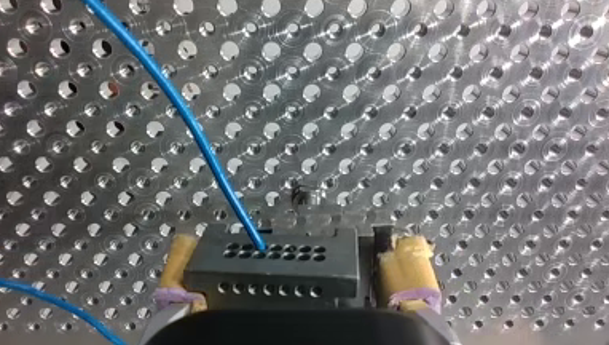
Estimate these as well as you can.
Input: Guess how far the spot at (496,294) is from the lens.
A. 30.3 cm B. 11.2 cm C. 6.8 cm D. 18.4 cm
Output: A
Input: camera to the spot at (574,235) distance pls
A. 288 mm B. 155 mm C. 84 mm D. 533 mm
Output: A
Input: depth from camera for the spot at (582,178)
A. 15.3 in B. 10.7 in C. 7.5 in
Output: B
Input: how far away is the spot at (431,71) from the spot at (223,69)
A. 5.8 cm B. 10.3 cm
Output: B
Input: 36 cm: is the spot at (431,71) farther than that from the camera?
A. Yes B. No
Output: B
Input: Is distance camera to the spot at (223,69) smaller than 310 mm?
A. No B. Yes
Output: B
